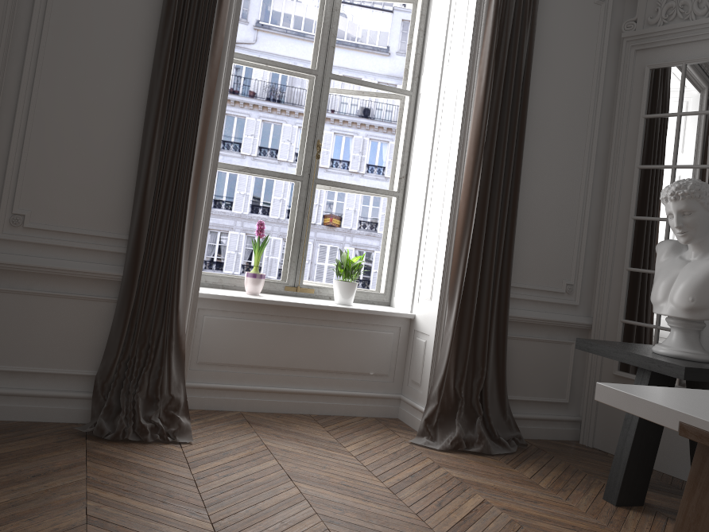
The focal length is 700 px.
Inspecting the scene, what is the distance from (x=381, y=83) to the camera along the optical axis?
7795mm

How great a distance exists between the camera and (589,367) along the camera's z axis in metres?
4.74

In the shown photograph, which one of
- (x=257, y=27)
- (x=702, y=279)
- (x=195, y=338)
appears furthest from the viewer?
(x=257, y=27)

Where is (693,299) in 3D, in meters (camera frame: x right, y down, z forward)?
(1.67, 0.16, 3.52)

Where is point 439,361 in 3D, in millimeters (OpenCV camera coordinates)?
(515, 570, 4334)

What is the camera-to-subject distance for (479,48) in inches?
171

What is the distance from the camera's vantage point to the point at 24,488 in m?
2.79

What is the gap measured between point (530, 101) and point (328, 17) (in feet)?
4.86

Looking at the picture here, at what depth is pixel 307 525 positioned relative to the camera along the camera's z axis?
283 cm

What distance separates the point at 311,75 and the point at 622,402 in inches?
129

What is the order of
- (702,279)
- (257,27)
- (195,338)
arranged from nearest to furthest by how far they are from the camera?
(702,279) < (195,338) < (257,27)

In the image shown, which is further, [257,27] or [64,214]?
[257,27]

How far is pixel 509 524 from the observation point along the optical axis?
315 centimetres

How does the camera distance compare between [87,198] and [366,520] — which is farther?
[87,198]

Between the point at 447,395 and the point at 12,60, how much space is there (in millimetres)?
3043

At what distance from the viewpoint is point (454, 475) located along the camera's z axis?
3721 millimetres

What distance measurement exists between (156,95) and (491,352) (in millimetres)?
2500

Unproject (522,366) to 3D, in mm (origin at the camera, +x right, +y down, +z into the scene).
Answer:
(1090, 648, 4667)

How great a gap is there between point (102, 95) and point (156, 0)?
594 millimetres

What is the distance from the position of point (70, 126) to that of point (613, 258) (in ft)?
11.2

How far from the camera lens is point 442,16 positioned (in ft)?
15.6

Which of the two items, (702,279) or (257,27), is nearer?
(702,279)

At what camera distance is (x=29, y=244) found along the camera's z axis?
140 inches
